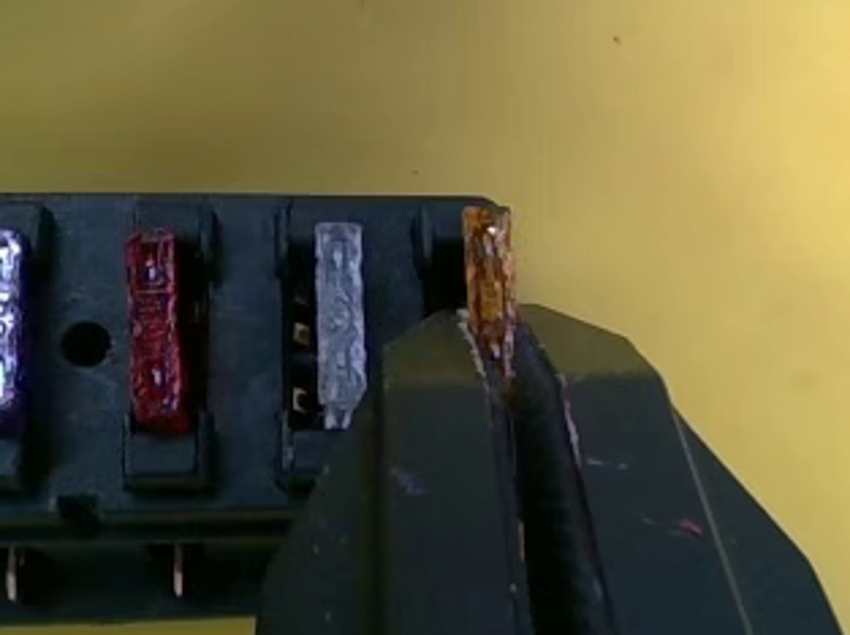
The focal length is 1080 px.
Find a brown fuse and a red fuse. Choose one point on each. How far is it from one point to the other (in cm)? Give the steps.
Brown fuse: at (490, 272), depth: about 10.8 cm
Red fuse: at (153, 256), depth: about 11.0 cm
Gap across the image: about 3.4 cm
Depth gap = 11.0 - 10.8 = 0.2 cm
Straight-line distance = sqrt(gap across the image^2 + depth gap^2) = sqrt(3.4^2 + 0.2^2) = 3.4 cm
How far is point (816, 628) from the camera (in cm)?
6.3
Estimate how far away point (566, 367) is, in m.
0.086
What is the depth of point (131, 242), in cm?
11.1
